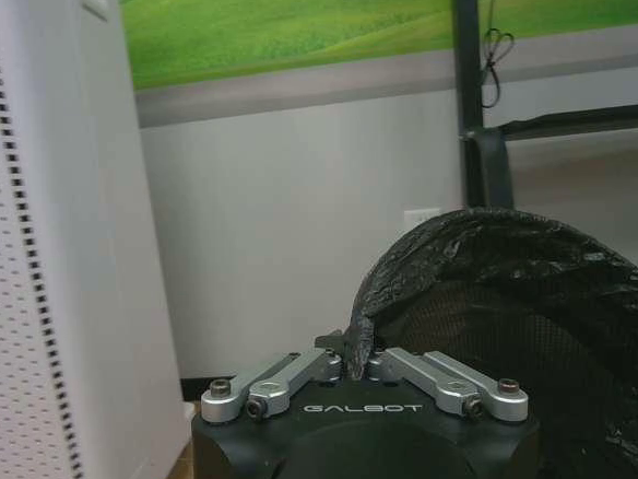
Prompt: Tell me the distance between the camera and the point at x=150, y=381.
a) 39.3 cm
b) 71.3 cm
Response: b

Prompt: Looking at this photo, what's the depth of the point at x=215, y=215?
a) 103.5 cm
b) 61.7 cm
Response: a

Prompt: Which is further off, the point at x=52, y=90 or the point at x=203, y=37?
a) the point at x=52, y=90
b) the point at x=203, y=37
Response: b

